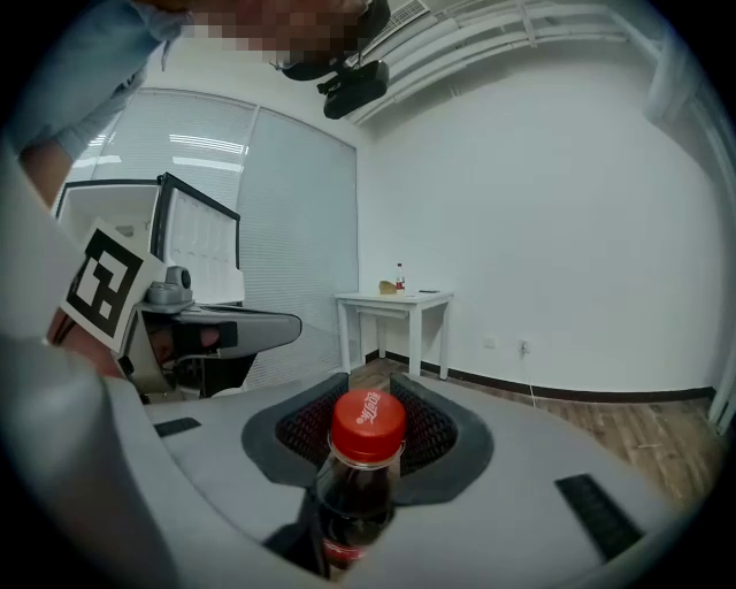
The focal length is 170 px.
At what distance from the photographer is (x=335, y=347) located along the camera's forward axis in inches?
61.18

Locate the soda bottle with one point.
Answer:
(365, 427)

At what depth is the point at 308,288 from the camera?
1371mm

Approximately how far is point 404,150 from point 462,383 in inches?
87.50

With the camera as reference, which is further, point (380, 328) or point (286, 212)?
point (380, 328)

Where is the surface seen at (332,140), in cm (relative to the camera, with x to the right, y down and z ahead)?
(-35.3, -147.8, 142.6)

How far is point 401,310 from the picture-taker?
3.520 ft

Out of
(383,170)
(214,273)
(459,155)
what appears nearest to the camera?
(214,273)

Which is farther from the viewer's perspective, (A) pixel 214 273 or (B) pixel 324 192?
(B) pixel 324 192

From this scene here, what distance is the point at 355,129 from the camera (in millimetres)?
1604

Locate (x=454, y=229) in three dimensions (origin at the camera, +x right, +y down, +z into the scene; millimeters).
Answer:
(681, -460, 1249)

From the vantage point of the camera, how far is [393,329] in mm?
1785

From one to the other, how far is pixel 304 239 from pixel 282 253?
0.22 metres

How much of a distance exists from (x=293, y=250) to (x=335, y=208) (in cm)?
56.7

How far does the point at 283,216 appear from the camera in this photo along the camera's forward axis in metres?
1.19

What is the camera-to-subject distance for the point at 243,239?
1.01 m

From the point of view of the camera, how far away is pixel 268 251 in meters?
1.14

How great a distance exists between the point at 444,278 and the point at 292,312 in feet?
4.07
